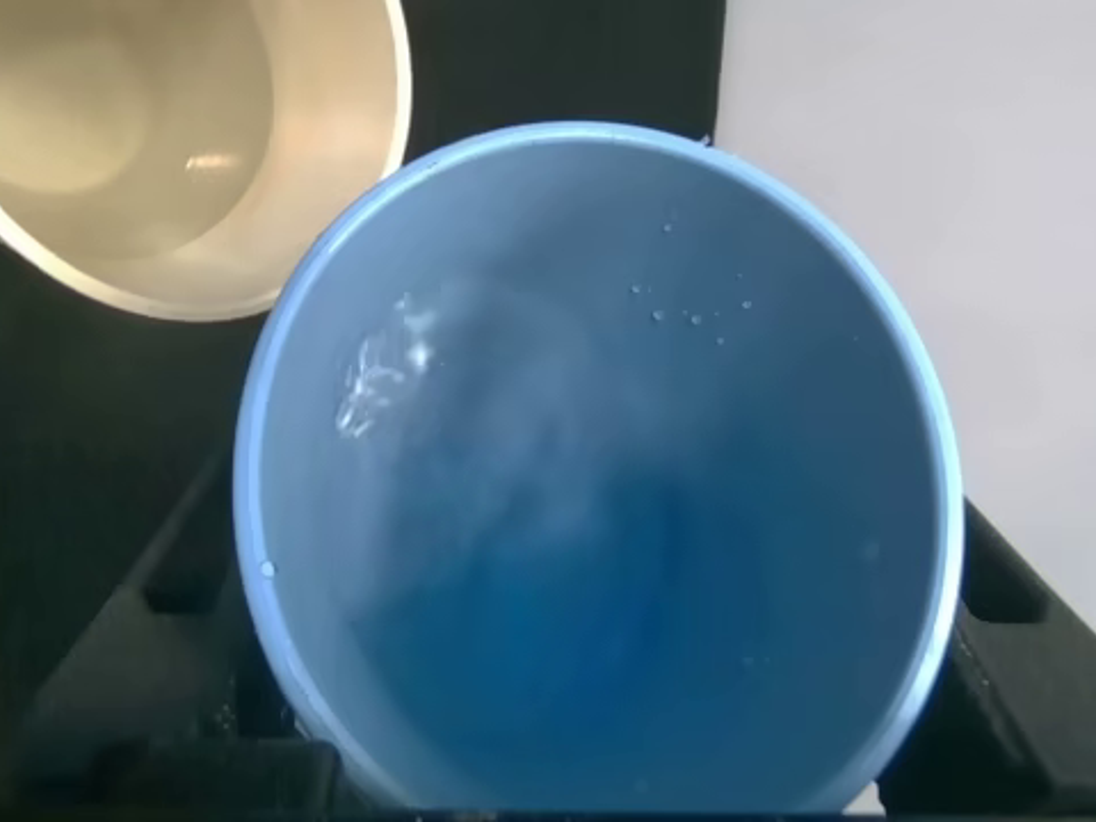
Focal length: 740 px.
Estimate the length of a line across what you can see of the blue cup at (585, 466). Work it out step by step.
True size: about 7.1 cm
Edge pixels: (236, 463), (957, 471)
Apparent size = sqrt((957 - 236)^2 + (471 - 463)^2) = 721 px
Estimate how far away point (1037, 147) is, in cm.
34.3
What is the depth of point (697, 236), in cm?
9.1
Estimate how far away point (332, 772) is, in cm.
6.4
